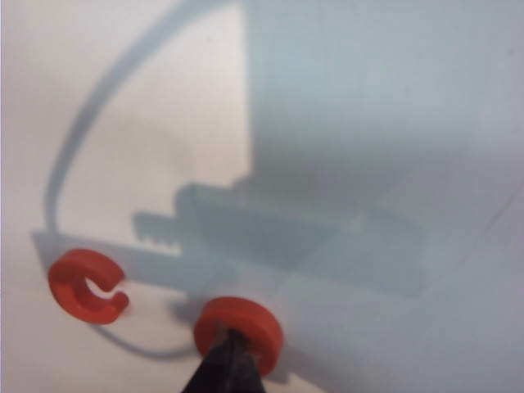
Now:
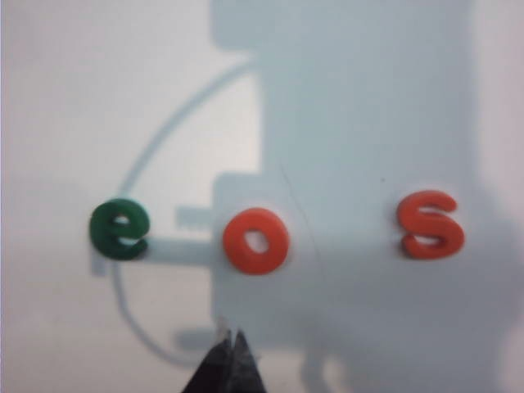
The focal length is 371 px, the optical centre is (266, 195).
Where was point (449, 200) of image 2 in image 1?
out of view
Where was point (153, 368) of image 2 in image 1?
out of view
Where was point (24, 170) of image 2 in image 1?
out of view
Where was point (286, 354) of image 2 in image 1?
out of view
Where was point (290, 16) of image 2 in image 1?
out of view
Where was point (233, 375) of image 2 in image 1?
on the gripper
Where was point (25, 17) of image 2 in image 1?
out of view
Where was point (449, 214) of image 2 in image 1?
out of view
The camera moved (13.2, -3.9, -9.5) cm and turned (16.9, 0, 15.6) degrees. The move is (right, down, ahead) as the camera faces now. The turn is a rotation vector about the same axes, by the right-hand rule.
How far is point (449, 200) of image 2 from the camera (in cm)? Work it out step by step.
In image 1: out of view, so can't triangulate
Depth by eye ≈ 12.9 cm
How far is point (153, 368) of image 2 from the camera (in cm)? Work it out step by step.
In image 1: out of view, so can't triangulate
Depth by eye ≈ 16.1 cm
